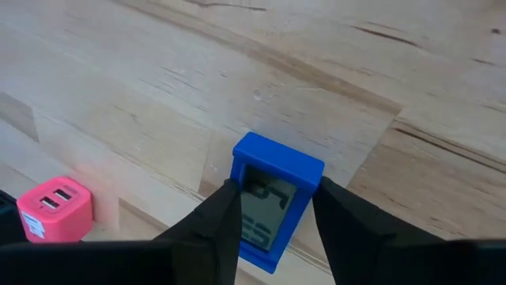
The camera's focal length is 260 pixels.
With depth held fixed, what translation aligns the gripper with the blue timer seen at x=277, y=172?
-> left 0.4 centimetres; up 1.3 centimetres
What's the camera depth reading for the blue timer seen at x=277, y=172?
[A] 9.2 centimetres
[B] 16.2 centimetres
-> A
